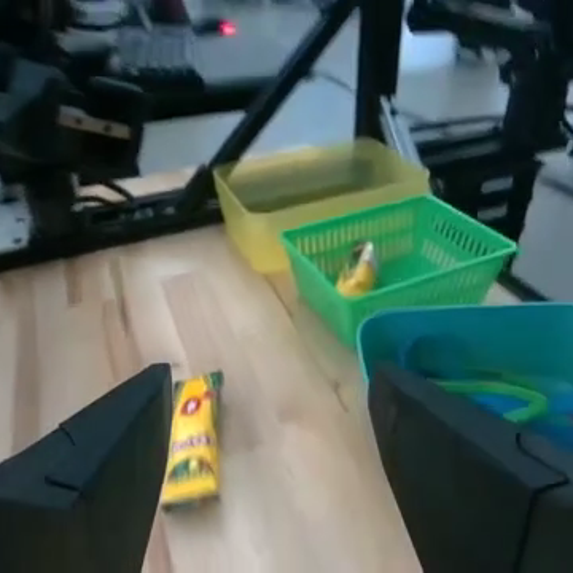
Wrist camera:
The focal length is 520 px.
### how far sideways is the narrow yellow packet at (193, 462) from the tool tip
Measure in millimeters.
30 mm left, approximately.

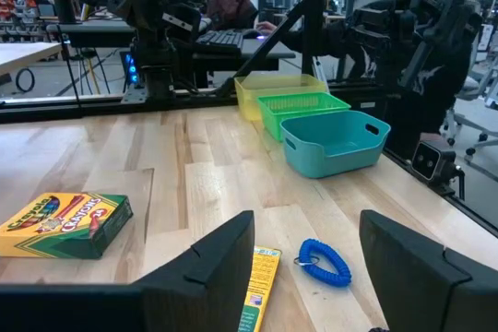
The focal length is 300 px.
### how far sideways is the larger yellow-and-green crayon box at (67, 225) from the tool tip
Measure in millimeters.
219 mm left, approximately.

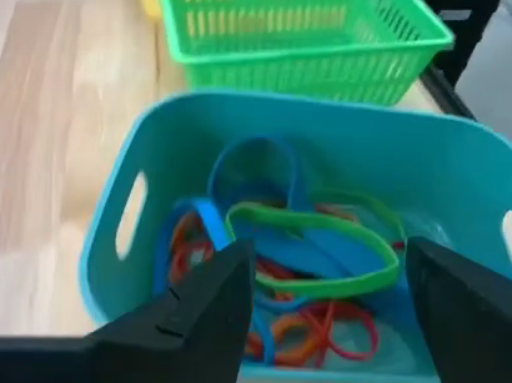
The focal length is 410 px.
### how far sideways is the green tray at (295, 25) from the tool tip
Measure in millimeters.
12 mm left, approximately.

